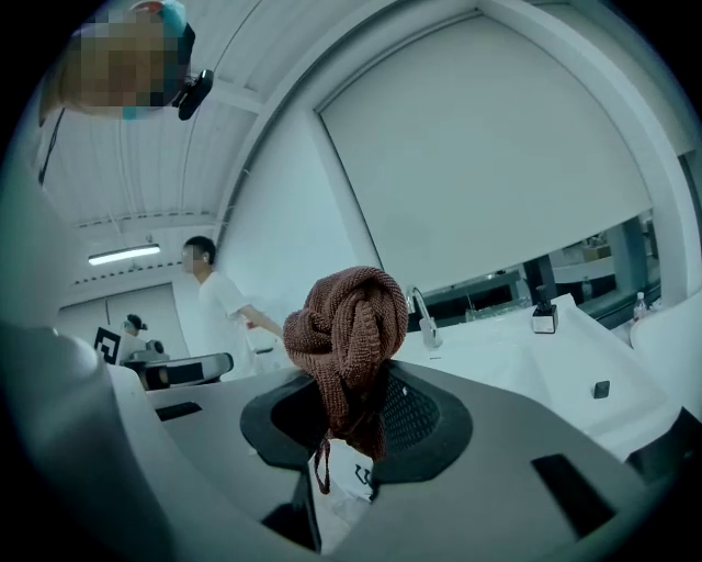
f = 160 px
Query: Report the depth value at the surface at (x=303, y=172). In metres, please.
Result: Roughly 0.950 m.
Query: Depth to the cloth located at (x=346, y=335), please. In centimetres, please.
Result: It's 8.5 cm away.
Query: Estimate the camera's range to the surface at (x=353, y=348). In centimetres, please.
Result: Maybe 8.1 cm.
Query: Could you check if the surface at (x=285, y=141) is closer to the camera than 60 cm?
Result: nope
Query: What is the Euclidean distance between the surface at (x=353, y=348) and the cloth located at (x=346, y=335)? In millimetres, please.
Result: Straight line: 8 mm.
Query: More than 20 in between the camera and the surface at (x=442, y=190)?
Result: yep
